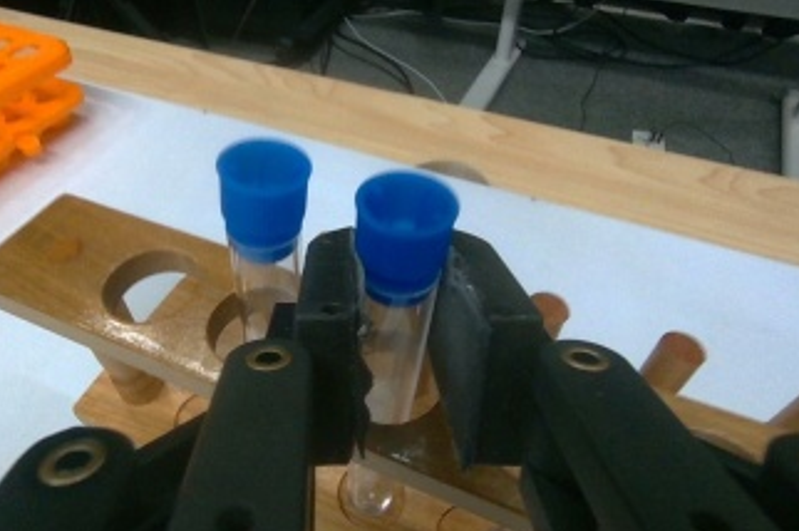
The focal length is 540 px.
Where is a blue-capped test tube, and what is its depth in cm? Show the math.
Pixel: (264, 167)
Opposite edges: (261, 141), (279, 301)
Span in pixels = sqrt((279 - 261)^2 + (301 - 141)^2) = 161 px
True span: about 2.9 cm
Depth = focal length * true span / span in pixels = 540 * 2.9 / 161 = 9.7 cm
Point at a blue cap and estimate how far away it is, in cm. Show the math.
Pixel: (405, 204)
Opposite edges: (406, 172), (406, 303)
Span in pixels = 303 - 172 = 131 px
True span: about 1.9 cm
Depth = focal length * true span / span in pixels = 540 * 1.9 / 131 = 7.8 cm
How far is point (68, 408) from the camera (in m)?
0.199
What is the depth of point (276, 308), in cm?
9.1
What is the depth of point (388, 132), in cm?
34.7
